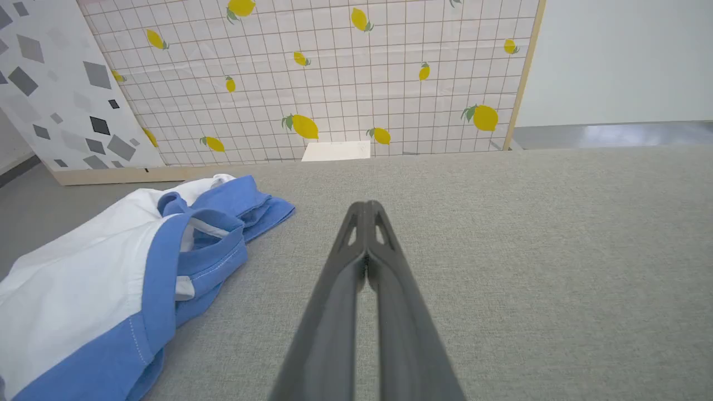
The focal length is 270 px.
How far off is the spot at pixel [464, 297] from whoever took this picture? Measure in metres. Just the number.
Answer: 0.23
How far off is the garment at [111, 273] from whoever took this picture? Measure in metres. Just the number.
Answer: 0.16
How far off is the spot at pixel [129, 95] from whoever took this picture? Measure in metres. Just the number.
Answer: 0.88
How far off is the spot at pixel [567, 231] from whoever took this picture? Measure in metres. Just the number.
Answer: 0.27
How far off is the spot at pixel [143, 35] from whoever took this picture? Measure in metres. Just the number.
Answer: 0.77
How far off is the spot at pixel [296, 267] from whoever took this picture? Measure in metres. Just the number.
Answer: 0.27
